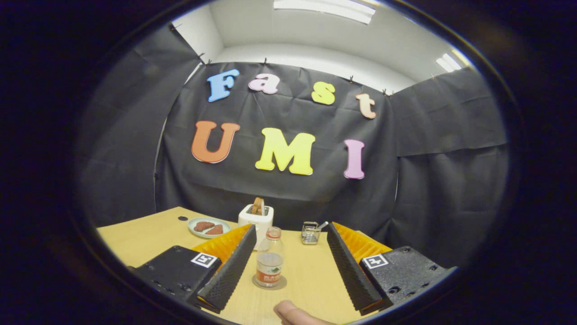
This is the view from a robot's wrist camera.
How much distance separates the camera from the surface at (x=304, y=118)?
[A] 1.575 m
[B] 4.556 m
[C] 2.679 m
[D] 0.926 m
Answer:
D
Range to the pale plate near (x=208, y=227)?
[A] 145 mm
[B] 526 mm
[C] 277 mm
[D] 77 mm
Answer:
B
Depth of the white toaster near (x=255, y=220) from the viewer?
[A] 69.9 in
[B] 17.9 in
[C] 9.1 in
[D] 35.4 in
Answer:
B
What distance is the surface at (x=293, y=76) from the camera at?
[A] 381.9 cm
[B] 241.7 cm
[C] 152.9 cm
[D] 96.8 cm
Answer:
D
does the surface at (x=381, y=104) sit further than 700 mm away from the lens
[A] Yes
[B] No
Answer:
A
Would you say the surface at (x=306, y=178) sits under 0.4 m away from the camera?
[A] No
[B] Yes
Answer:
A
